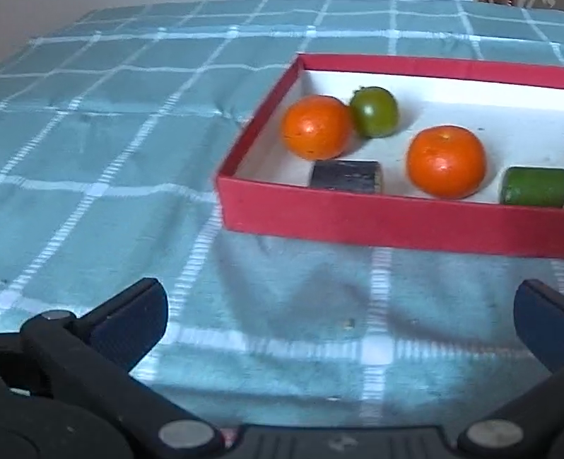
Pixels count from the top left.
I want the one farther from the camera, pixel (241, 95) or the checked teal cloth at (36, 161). pixel (241, 95)
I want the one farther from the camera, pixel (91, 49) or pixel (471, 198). pixel (91, 49)
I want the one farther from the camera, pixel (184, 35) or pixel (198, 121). pixel (184, 35)
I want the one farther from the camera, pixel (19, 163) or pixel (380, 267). pixel (19, 163)
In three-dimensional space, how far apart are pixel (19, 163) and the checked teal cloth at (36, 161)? 15 mm
